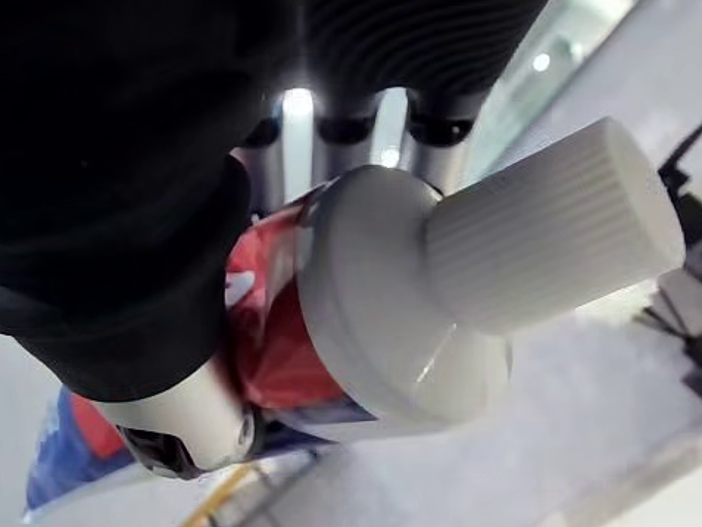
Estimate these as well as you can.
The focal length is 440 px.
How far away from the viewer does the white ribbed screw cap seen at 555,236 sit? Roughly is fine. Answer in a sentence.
The camera is separated from the white ribbed screw cap seen at 555,236 by 0.07 m.
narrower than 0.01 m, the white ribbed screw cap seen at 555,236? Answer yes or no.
no
